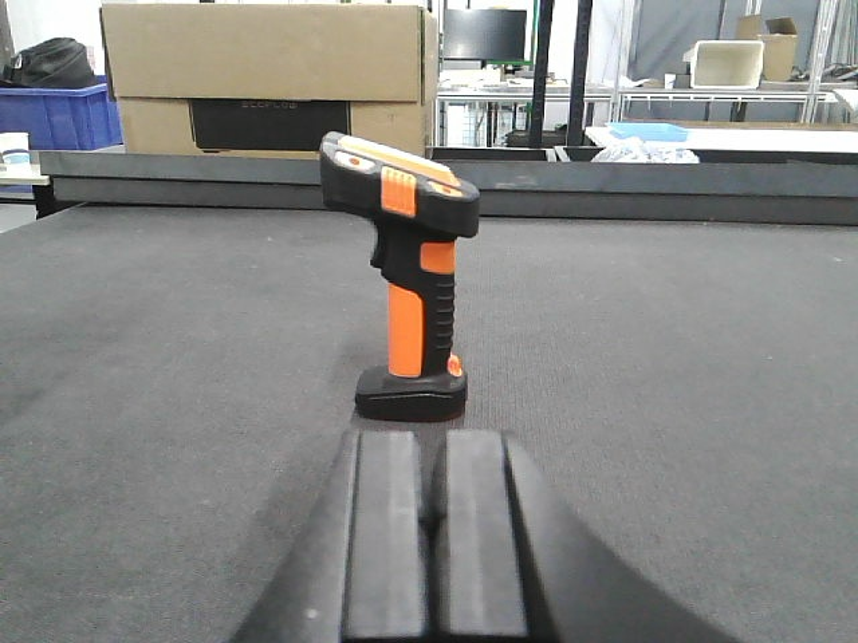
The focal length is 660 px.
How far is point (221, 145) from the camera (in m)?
1.058
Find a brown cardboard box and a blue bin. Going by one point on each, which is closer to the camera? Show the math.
Brown cardboard box: pixel (224, 79), depth ≈ 101.5 cm
Blue bin: pixel (63, 119), depth ≈ 173.5 cm
Compare the depths: 101.5 < 173.5
Answer: brown cardboard box
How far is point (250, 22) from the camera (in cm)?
98.3
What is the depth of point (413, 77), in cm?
99.8
